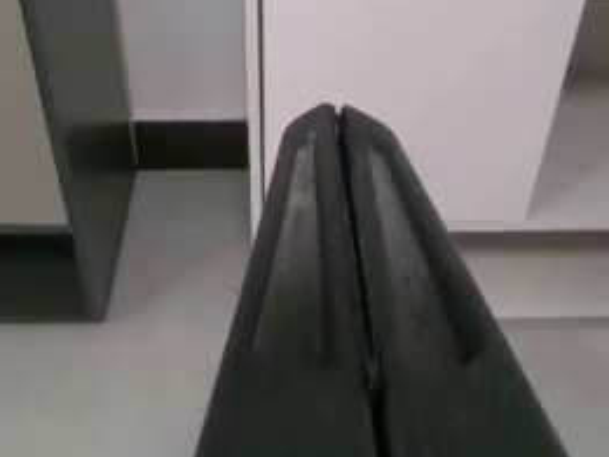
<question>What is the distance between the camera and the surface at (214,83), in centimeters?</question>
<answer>104.8 cm</answer>
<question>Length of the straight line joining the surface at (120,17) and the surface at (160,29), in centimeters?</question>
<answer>5.3 cm</answer>
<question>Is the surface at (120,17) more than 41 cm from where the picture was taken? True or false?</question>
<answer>true</answer>
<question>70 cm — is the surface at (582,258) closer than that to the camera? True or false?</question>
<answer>false</answer>
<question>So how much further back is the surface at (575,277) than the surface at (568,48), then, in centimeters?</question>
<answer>27.2 cm</answer>
